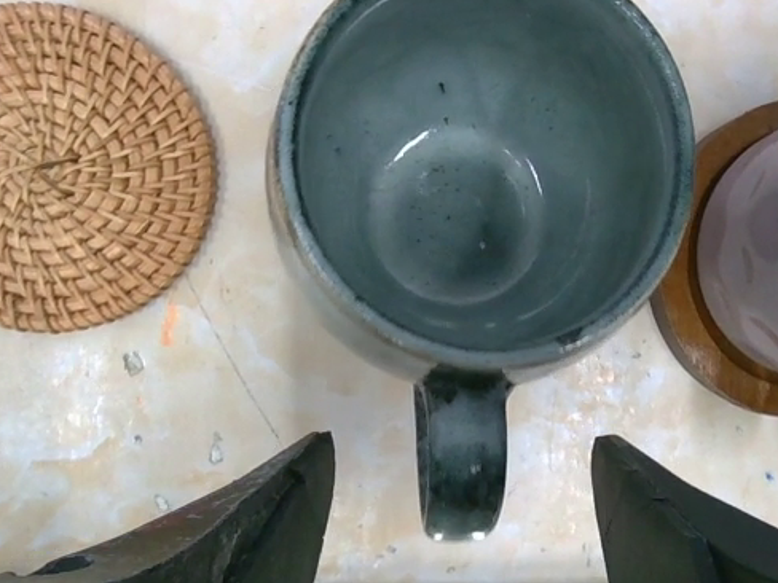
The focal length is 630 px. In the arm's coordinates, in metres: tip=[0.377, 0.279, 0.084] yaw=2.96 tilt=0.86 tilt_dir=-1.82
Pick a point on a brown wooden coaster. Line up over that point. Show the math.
Brown wooden coaster: pixel (91, 148)
Spot straight below the gripper: (464, 449)
Error right in the picture: about -0.111 m
Error up in the picture: about 0.083 m
Picture right, in the arm's axes = (cos(yaw), sin(yaw)) = (cos(2.96), sin(2.96)) = (-0.984, 0.181)
Picture up, in the arm's axes = (-sin(yaw), cos(yaw)) = (-0.181, -0.984)
Move = error right * picture right + error up * picture up = -0.111 * (-0.984, 0.181) + 0.083 * (-0.181, -0.984) = (0.094, -0.102) m
Goal = tip + move = (0.377, 0.279) + (0.094, -0.102) = (0.471, 0.177) m
Distance to move = sqrt(0.094^2 + (-0.102)^2) = 0.139 m
Lined up before the move (within 0.02 m)? 0.139 >= 0.02, so no
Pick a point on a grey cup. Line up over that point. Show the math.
Grey cup: pixel (482, 152)
Spot straight below the gripper: (464, 449)
Error right in the picture: about 0.009 m
Error up in the picture: about 0.085 m
Picture right, in the arm's axes = (cos(yaw), sin(yaw)) = (cos(2.96), sin(2.96)) = (-0.984, 0.181)
Picture up, in the arm's axes = (-sin(yaw), cos(yaw)) = (-0.181, -0.984)
Move = error right * picture right + error up * picture up = 0.009 * (-0.984, 0.181) + 0.085 * (-0.181, -0.984) = (-0.024, -0.082) m
Goal = tip + move = (0.377, 0.279) + (-0.024, -0.082) = (0.353, 0.197) m
Distance to move = sqrt((-0.024)^2 + (-0.082)^2) = 0.085 m
Lined up before the move (within 0.02 m)? 0.085 >= 0.02, so no
